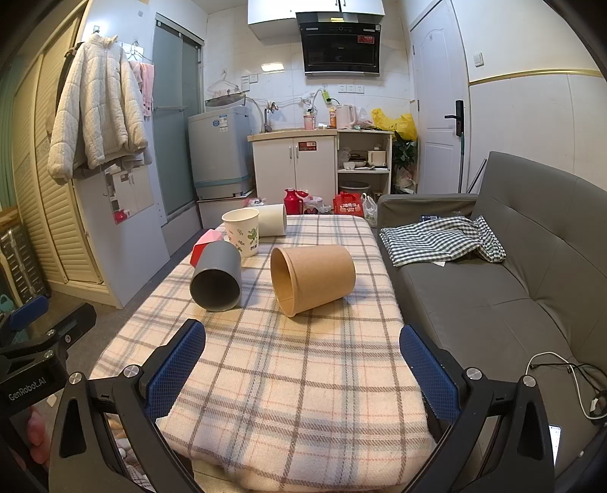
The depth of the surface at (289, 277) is 13.2 in.
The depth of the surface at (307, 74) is 69.9 in.
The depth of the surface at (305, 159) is 72.4 in.
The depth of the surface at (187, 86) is 62.0 in.
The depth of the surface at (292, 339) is 10.2 in.
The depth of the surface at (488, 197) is 31.9 in.
